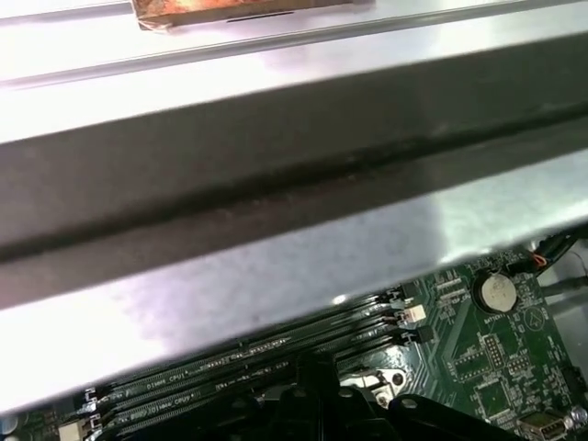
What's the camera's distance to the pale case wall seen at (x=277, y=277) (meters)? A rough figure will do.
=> Approximately 0.03m.
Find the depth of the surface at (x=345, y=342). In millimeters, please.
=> 175mm from the camera.
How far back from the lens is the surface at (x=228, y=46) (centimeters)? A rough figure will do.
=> The depth is 22cm.
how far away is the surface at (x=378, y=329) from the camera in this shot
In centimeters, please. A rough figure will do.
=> 18cm or so.
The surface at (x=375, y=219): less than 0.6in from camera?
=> No.
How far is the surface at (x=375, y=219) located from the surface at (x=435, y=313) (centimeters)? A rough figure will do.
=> 18cm
